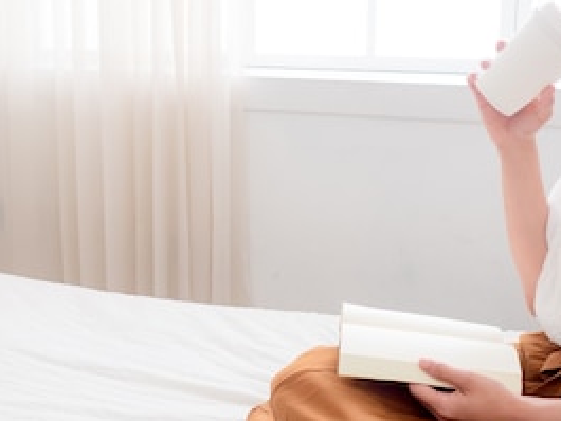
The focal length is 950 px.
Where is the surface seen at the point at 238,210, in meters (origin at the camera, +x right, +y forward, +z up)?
(-0.09, 2.06, 0.00)

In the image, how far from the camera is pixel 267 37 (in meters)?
2.29

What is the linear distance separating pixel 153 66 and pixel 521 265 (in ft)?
3.66

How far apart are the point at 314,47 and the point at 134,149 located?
19.8 inches

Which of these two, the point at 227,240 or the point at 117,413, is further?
the point at 227,240

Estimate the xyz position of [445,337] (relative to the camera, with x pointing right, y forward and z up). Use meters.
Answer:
(0.17, 1.01, -0.13)

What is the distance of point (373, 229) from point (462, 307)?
244 millimetres

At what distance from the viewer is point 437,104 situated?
191cm

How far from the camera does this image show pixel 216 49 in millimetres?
1994

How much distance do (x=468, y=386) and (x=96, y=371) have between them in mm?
662

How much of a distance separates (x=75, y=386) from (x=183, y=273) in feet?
2.69

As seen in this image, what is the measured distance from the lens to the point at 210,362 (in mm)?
1360

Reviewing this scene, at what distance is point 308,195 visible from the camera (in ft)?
6.75

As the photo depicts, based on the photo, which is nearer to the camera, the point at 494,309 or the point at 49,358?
the point at 49,358

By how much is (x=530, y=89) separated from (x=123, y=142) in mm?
1240

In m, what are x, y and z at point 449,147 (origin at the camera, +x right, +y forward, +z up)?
(0.34, 1.93, 0.13)

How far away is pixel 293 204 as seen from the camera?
207cm

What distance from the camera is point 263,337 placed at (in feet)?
4.75

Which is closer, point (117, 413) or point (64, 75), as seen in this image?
point (117, 413)

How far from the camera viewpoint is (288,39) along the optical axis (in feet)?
7.47

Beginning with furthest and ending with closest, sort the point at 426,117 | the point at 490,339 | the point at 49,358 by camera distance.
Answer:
the point at 426,117 → the point at 49,358 → the point at 490,339

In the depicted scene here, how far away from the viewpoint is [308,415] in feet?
2.89

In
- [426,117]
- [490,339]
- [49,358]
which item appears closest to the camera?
[490,339]
